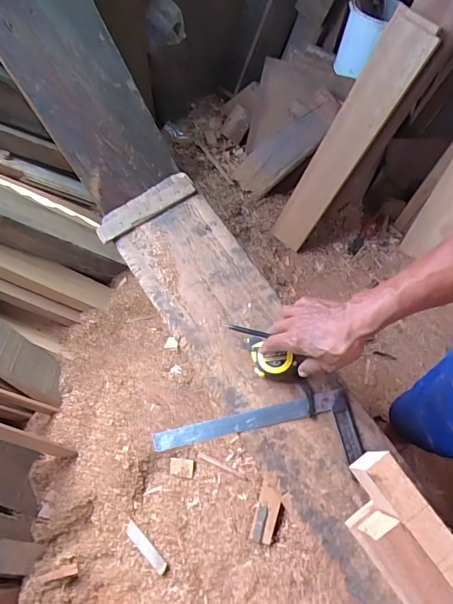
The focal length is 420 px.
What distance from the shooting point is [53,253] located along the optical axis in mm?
1093

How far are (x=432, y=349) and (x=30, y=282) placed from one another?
1126 mm

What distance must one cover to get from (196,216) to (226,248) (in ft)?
0.287

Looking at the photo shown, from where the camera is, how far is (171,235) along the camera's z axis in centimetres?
75.5

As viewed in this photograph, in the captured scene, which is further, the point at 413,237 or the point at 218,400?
the point at 413,237

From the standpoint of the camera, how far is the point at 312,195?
4.272 ft

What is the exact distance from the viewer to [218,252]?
749mm

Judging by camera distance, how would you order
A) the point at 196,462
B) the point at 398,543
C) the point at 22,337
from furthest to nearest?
the point at 22,337 → the point at 196,462 → the point at 398,543

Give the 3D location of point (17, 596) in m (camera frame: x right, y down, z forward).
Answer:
(-0.383, 0.538, 0.768)

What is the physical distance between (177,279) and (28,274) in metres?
0.504

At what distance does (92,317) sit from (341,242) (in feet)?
2.686

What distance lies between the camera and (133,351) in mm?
1126

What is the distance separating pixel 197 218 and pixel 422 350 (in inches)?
33.23

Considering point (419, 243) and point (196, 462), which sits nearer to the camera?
point (196, 462)

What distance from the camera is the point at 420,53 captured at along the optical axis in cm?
91.8

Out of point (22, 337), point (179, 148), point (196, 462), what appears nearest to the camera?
point (196, 462)

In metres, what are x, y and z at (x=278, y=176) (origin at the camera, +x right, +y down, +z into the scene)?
(0.172, -0.419, 1.399)

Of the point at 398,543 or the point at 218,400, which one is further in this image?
the point at 218,400

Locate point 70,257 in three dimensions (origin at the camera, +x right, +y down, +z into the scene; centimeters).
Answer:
(-41.8, -12.0, 112.5)

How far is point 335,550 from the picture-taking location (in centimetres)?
59.2

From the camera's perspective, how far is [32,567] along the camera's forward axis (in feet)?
2.650

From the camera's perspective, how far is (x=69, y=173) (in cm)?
122.0

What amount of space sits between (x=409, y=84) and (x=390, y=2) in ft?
1.456
